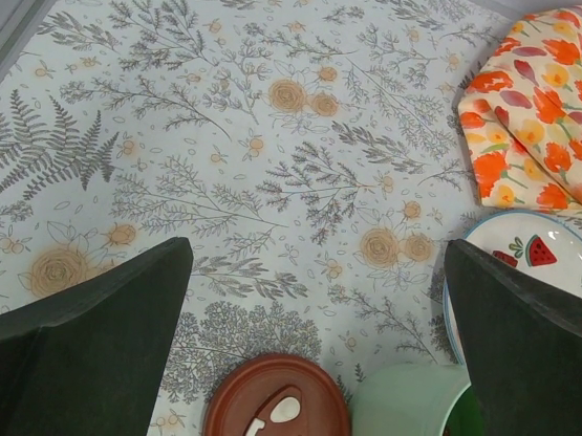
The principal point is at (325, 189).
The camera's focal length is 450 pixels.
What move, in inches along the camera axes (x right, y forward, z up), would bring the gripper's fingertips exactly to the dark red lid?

(-1.5, 8.3, -5.2)

